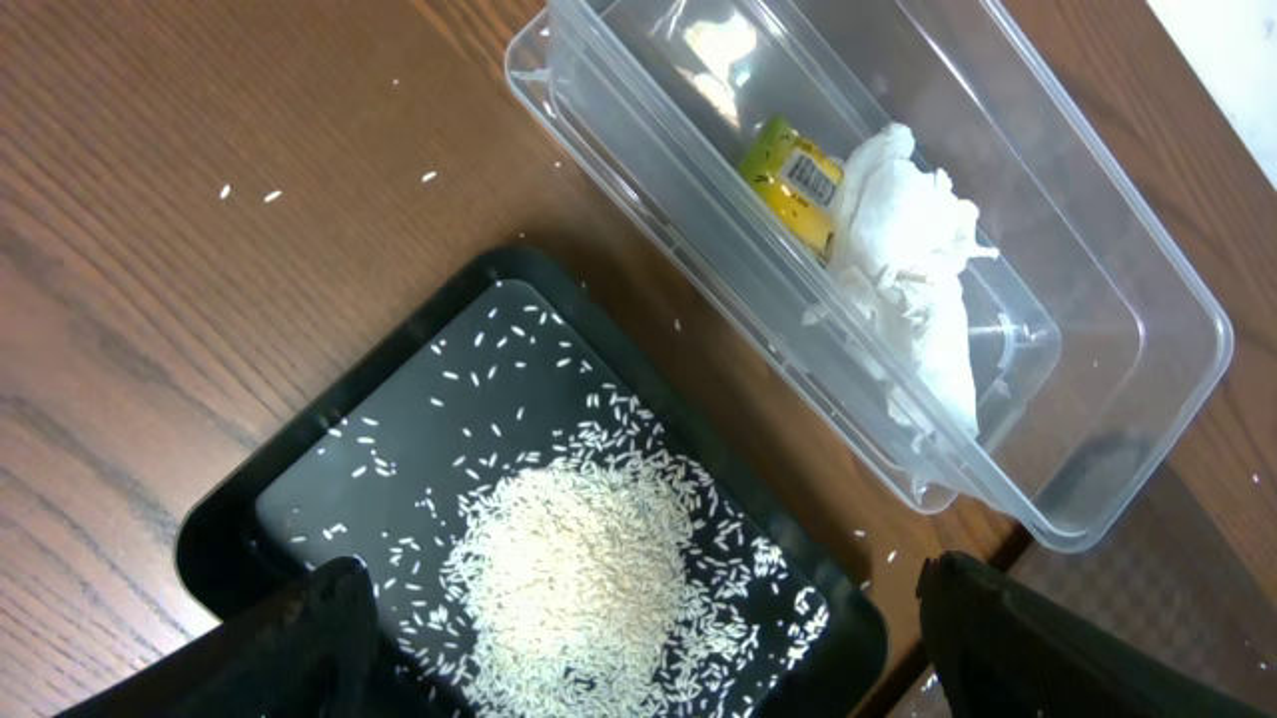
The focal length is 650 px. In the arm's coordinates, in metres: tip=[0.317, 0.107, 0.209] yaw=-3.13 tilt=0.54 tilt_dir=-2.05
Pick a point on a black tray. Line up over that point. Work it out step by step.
Black tray: pixel (236, 555)
Where the gripper would land: (513, 438)
Offset right in the picture ≈ -0.115 m
Offset up in the picture ≈ -0.046 m
Picture right, in the arm's axes = (cos(yaw), sin(yaw)) = (cos(-3.13), sin(-3.13)) = (-1.000, -0.012)
Picture up, in the arm's axes = (-sin(yaw), cos(yaw)) = (0.012, -1.000)
Move = offset right × picture right + offset up × picture up = -0.115 × (-1.000, -0.012) + (-0.046) × (0.012, -1.000) = (0.114, 0.047) m
New position = tip + move = (0.317, 0.107) + (0.114, 0.047) = (0.431, 0.154) m
Distance to move = √(0.114² + 0.047²) = 0.123 m
Lined up already (within 0.02 m)? 0.123 ≥ 0.02, so no
